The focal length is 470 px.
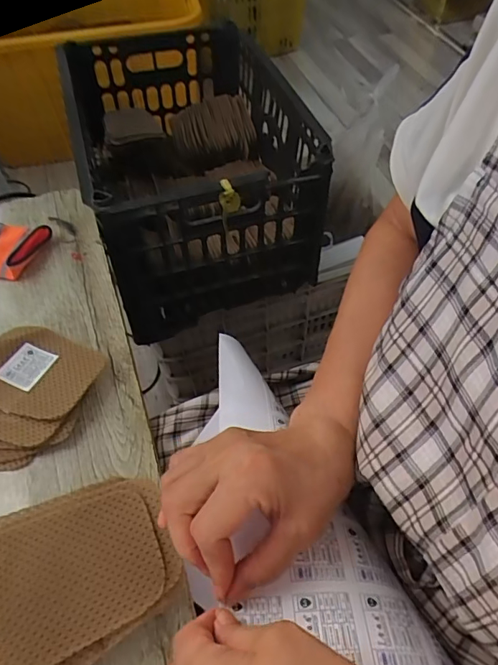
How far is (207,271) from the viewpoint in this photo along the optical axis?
0.690 meters

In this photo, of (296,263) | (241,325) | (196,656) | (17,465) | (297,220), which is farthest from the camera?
(241,325)

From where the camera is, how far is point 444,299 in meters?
0.243

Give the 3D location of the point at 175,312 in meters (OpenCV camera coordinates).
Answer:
(-0.118, -0.032, 0.748)

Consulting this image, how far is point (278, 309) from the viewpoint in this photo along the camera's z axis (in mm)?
881

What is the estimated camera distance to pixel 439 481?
0.239m

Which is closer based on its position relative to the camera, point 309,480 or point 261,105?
point 309,480

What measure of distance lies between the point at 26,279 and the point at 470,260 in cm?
47.5

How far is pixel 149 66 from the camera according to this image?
943 mm

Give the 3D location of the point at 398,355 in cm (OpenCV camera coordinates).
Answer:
(8.6, 1.3, 26.8)

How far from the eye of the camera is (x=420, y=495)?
0.248 meters

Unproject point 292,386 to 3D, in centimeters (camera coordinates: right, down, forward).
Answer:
(4.4, 5.4, 47.6)

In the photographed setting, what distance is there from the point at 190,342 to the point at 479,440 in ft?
2.321

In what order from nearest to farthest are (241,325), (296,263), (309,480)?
(309,480)
(296,263)
(241,325)

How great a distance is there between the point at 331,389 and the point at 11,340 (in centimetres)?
33.2

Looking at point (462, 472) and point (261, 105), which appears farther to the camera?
point (261, 105)

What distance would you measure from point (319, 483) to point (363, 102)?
2.766 feet

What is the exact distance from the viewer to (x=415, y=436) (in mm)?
255

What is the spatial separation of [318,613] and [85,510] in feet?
0.595

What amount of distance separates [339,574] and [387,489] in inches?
2.59

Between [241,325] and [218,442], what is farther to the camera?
[241,325]

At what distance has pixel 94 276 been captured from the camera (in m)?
0.538

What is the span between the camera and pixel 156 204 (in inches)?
21.82
